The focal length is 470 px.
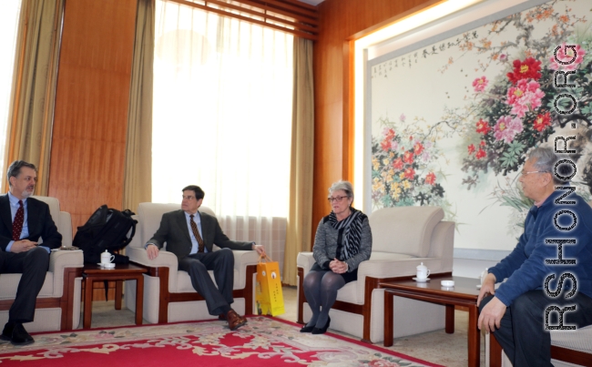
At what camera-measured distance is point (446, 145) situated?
457cm

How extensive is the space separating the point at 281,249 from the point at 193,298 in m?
2.37

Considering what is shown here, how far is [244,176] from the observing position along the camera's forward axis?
5.62 m

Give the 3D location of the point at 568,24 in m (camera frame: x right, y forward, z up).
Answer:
(2.14, 3.71, 1.25)

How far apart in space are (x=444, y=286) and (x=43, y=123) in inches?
149

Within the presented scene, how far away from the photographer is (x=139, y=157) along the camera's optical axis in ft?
16.1

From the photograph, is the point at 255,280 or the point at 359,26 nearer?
the point at 255,280

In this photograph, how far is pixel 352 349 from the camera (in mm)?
2893

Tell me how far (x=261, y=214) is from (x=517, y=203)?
291 centimetres

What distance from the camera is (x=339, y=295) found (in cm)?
336

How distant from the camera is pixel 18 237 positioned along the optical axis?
11.1 feet

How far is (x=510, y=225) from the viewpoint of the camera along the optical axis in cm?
396

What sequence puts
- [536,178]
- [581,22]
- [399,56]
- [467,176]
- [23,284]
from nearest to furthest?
[536,178]
[23,284]
[581,22]
[467,176]
[399,56]

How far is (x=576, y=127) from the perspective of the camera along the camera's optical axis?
142 inches

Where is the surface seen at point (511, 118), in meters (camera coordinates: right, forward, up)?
(1.85, 4.05, 0.55)

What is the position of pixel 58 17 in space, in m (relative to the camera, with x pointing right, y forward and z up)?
(-2.29, 4.55, 1.60)

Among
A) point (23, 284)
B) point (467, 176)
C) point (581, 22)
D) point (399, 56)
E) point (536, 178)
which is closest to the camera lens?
point (536, 178)

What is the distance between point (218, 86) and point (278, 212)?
1686 millimetres

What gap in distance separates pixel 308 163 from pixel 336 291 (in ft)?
9.82

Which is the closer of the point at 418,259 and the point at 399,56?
the point at 418,259

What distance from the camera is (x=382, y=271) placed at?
312 cm

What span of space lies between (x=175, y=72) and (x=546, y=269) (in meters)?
4.34
